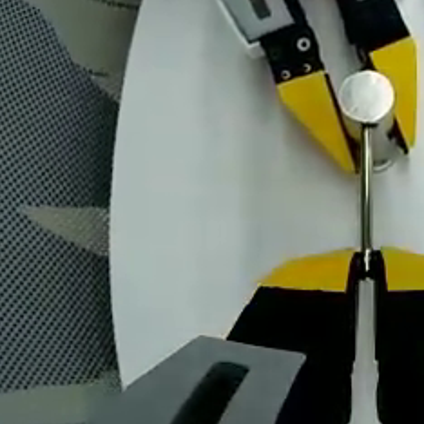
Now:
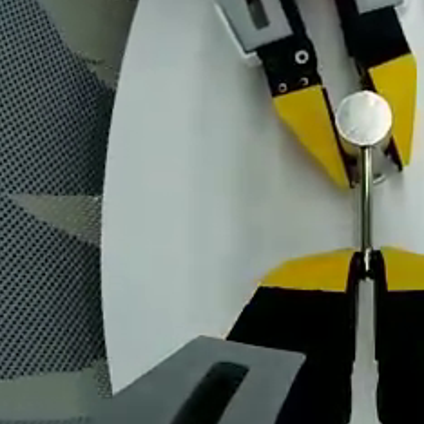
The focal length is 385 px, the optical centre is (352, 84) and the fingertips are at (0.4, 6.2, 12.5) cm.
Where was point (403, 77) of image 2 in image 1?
[403, 59]
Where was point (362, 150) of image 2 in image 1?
[363, 133]
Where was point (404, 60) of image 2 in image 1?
[404, 43]
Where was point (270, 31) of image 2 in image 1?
[272, 21]
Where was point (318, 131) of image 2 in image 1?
[321, 116]
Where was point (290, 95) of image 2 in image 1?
[294, 81]
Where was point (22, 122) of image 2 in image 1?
[29, 131]
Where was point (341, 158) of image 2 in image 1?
[345, 141]
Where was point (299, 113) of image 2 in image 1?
[303, 99]
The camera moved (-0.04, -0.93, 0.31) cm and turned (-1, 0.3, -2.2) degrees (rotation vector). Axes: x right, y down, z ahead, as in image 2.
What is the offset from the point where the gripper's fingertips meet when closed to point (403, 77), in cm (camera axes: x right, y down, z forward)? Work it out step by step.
Same point in image 1: (403, 59)
Lens distortion: small
Without the rotation = (403, 59) rotated by (1, -0.3, 2.2) degrees = (402, 54)
Disparity in y = 54 − 77 = -23 px
Pixels from centre = 54 − 84 = -30 px
Depth = (focal length × move down − pixels from centre × move ahead) ÷ disparity = (385 × (-0.93) − (-30) × 0.31) ÷ (-23) = (-358.05 − (-9.3)) ÷ (-23) = -348.75 ÷ (-23) = 15.2 cm
Right of the camera = (x − centre x) × depth ÷ focal length = (403 − 352) × 15.2 ÷ 385 = 2.0 cm
Down from the camera = (y − centre y) × depth ÷ focal length = (77 − 84) × 15.2 ÷ 385 = -0.3 cm
Offset = (right, down, depth) − fingertips = (2.0, -0.3, 15.2) − (0.4, 6.2, 12.5) = (1.6, -6.5, 2.7) cm
Between the fingers? no
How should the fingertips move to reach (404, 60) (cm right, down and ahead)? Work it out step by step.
Same point in image 1: (404, 43)
Lens distortion: small
Without the rotation = (404, 43) rotated by (1, -0.3, 2.2) degrees = (404, 38)
Disparity in y = 38 − 60 = -22 px
Pixels from centre = 38 − 84 = -46 px
Depth = (focal length × move down − pixels from centre × move ahead) ÷ disparity = (385 × (-0.93) − (-46) × 0.31) ÷ (-22) = (-358.05 − (-14.26)) ÷ (-22) = -343.79 ÷ (-22) = 15.6 cm
Right of the camera = (x − centre x) × depth ÷ focal length = (404 − 352) × 15.6 ÷ 385 = 2.1 cm
Down from the camera = (y − centre y) × depth ÷ focal length = (60 − 84) × 15.6 ÷ 385 = -1.0 cm
Offset = (right, down, depth) − fingertips = (2.1, -1.0, 15.6) − (0.4, 6.2, 12.5) = (1.7, -7.2, 3.1) cm
Between the fingers? no
